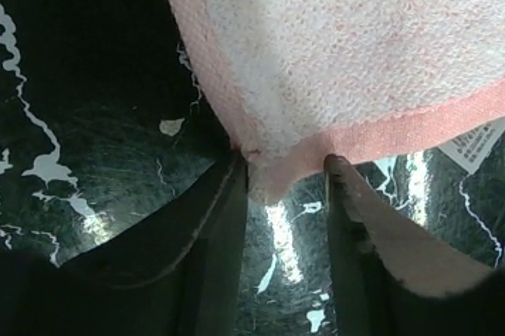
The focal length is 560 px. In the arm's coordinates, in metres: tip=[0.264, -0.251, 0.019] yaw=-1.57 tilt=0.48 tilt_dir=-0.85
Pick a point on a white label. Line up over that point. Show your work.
White label: at (467, 149)
Going straight down, the gripper lands at: (281, 164)
Offset right in the image ≈ 0.070 m
Offset up in the image ≈ -0.018 m, after correcting for the viewing angle (in raw pixels, the point is above the landing spot)
Image right, in the arm's axes = (cos(yaw), sin(yaw)) = (cos(-1.57), sin(-1.57)) = (0.001, -1.000)
Image up, in the arm's axes = (-sin(yaw), cos(yaw)) = (1.000, 0.001)
Move = offset right × image right + offset up × image up = 0.070 × (0.001, -1.000) + (-0.018) × (1.000, 0.001) = (-0.018, -0.070) m
Target = tip + move = (0.264, -0.251) + (-0.018, -0.070) = (0.246, -0.321) m
Distance to move = √((-0.018)² + (-0.070)²) = 0.072 m
Lined up already (within 0.02 m)? 0.072 ≥ 0.02, so no
